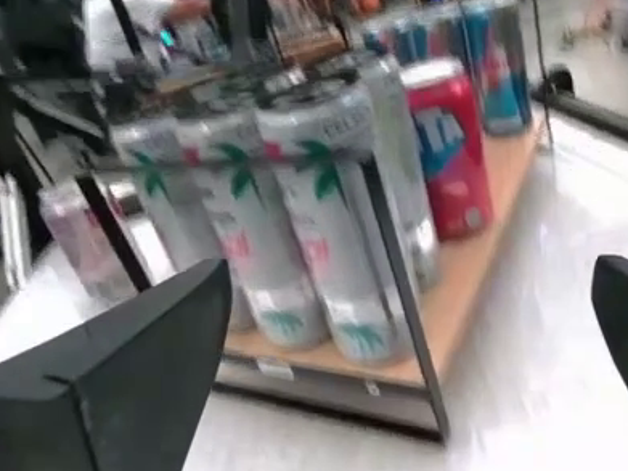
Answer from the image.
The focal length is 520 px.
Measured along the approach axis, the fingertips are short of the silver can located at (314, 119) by 13.3 centimetres.
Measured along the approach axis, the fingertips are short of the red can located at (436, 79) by 27.0 centimetres.
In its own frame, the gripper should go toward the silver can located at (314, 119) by 3.5 centimetres to the left and 0.7 centimetres up.
